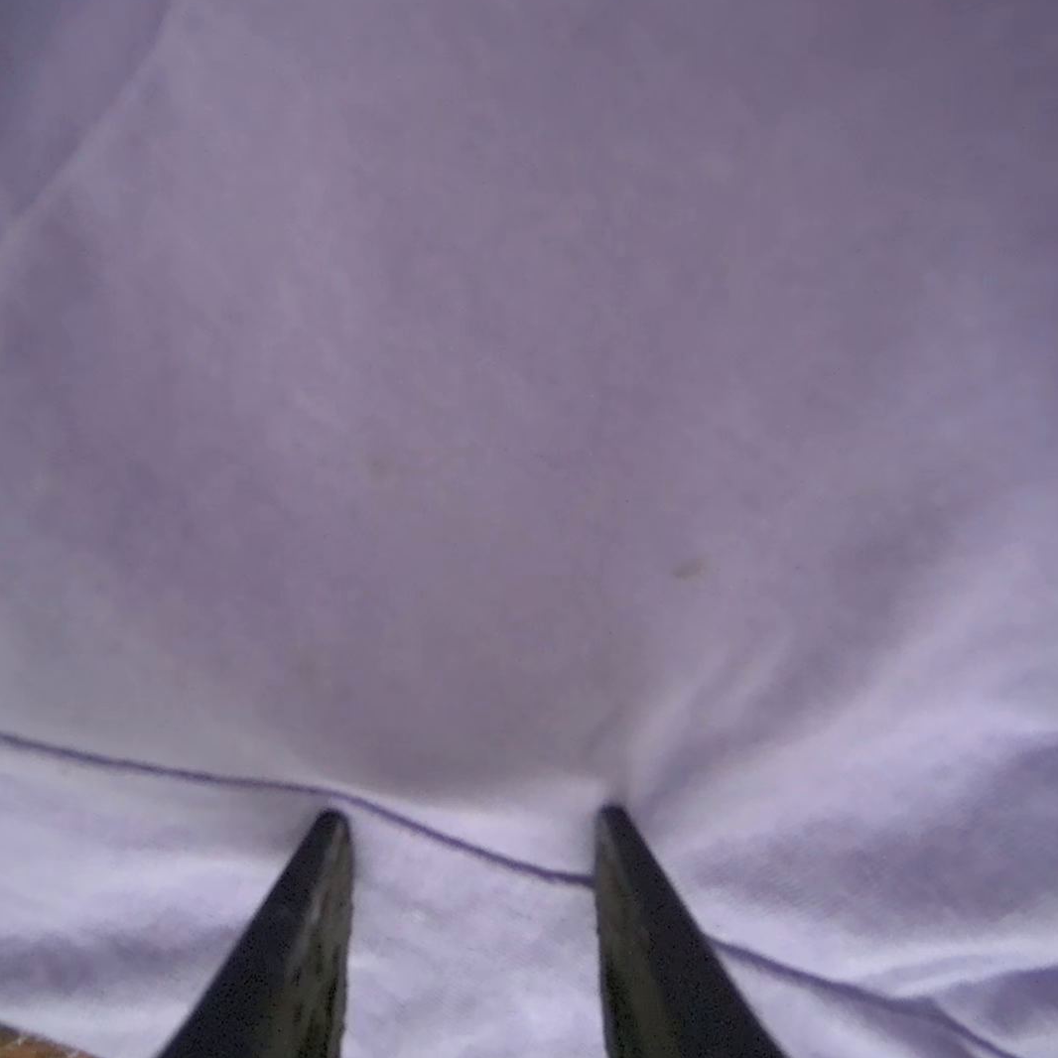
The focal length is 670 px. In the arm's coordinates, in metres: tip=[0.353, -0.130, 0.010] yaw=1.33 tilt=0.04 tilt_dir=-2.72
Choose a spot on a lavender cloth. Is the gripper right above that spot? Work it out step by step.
Lavender cloth: at (663, 344)
Going straight down, the gripper lands at: (465, 840)
Error right in the picture: about 0.020 m
Error up in the picture: about 0.069 m
Picture right, in the arm's axes = (cos(yaw), sin(yaw)) = (cos(1.33), sin(1.33)) = (0.238, 0.971)
Picture up, in the arm's axes = (-sin(yaw), cos(yaw)) = (-0.971, 0.238)
Move = error right * picture right + error up * picture up = 0.020 * (0.238, 0.971) + 0.069 * (-0.971, 0.238) = (-0.062, 0.036) m
Target = tip + move = (0.353, -0.130) + (-0.062, 0.036) = (0.291, -0.094) m
Length of the move = sqrt((-0.062)^2 + 0.036^2) = 0.072 m
Lined up (within 0.02 m)? 0.072 >= 0.02, so no
